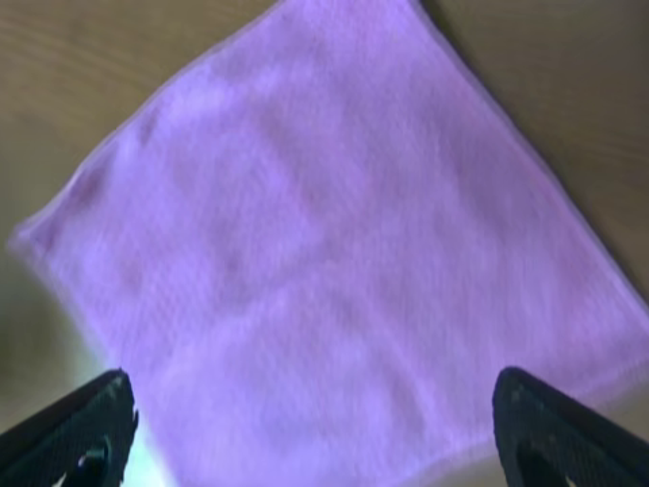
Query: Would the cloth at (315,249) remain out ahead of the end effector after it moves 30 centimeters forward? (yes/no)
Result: No
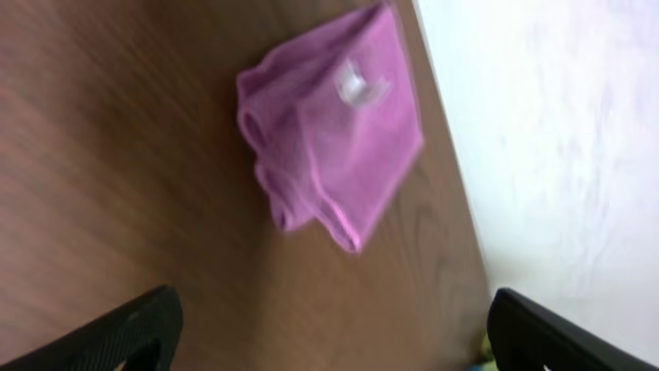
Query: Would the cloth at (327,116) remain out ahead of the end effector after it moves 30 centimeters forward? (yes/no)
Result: No
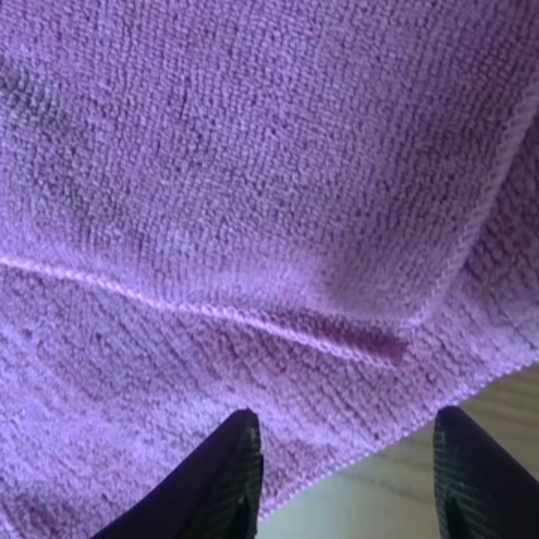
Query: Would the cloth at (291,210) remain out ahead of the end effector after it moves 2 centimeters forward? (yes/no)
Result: Yes
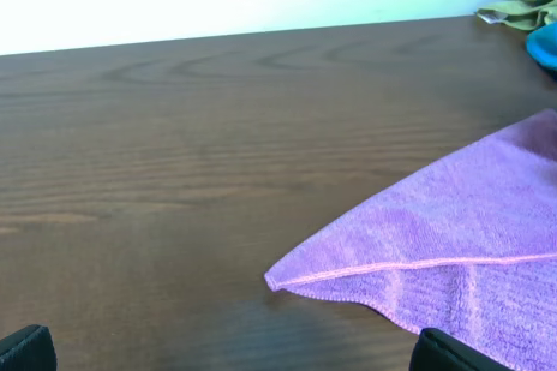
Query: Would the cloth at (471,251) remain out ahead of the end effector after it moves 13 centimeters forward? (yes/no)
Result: Yes
